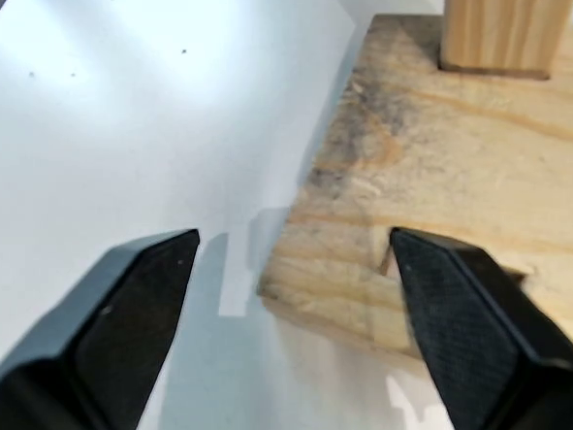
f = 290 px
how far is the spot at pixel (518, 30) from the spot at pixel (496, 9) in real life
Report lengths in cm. 1.3 centimetres
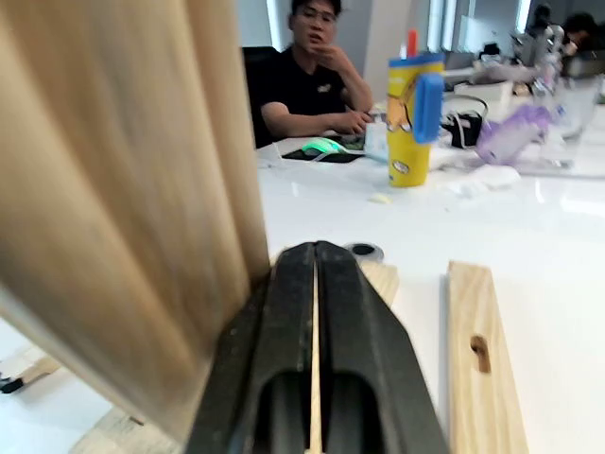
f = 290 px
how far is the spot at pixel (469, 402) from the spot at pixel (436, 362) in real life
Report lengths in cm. 4.1 centimetres
